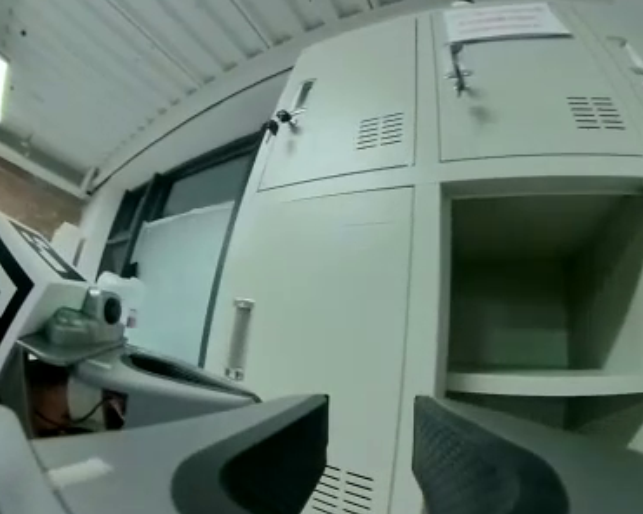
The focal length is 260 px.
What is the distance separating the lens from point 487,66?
0.962 feet

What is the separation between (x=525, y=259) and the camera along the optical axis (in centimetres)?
48.6

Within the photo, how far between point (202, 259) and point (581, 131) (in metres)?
1.985

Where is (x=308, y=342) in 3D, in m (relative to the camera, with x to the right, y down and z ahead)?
(-0.016, 0.096, 0.288)

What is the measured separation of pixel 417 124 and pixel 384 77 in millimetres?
143

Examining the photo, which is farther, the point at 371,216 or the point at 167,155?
the point at 167,155

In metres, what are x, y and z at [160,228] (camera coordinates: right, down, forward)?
(-1.547, -0.279, 2.407)

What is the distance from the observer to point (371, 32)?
18.38 inches

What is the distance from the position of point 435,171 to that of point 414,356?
0.209 m

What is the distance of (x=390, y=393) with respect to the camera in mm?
224

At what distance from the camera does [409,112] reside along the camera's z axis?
0.332 meters

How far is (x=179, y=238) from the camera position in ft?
6.928

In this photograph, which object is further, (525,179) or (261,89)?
(261,89)

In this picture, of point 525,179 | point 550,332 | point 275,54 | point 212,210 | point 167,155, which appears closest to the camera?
point 525,179

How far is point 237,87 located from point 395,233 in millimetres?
1937

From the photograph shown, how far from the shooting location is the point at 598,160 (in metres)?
0.181

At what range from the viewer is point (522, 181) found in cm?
22.8

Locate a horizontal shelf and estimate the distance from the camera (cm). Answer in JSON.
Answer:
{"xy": [556, 382], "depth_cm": 15.1}
